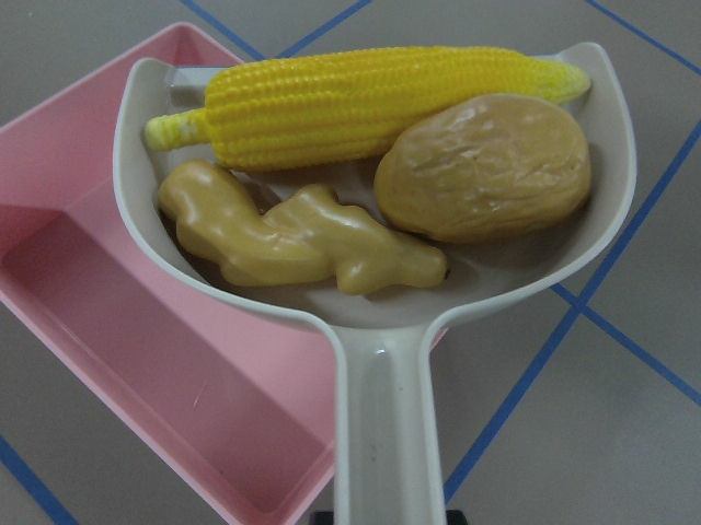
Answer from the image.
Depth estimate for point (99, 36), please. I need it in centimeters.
Approximately 53.0 cm.

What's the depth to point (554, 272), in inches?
I'd estimate 7.2 in.

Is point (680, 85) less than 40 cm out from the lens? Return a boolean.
false

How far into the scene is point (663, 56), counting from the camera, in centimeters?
Looks like 63.5 cm.

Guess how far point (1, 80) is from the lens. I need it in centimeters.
Roughly 49.3 cm from the viewpoint.

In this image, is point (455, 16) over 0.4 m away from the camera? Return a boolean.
true

